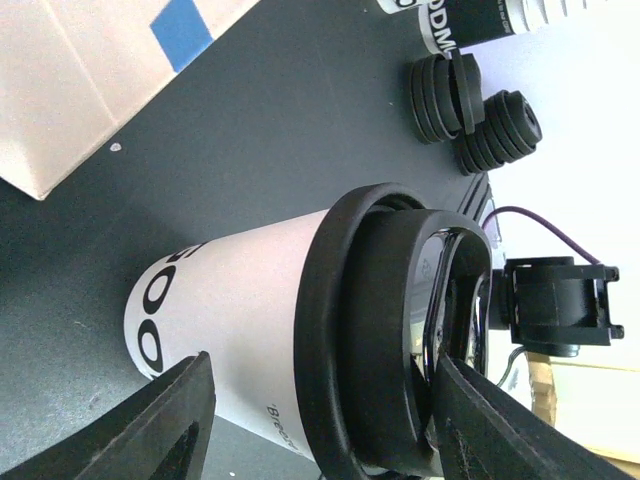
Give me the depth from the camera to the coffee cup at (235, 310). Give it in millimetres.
105 millimetres
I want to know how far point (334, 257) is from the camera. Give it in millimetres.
87 millimetres
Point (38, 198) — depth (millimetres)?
133 millimetres
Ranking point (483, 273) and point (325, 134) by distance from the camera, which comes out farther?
Point (325, 134)
